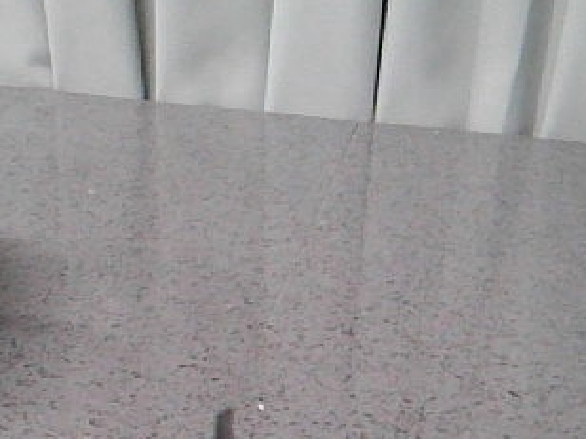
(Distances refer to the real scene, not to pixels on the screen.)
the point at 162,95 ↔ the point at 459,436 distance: 48.4 cm.
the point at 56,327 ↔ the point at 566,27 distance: 45.3 cm.
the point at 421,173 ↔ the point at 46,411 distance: 35.9 cm.
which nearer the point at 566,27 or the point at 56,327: The point at 56,327.
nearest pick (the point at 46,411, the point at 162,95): The point at 46,411.
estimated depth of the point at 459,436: 41.5 cm.
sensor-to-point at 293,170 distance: 68.0 cm.
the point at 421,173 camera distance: 68.3 cm.
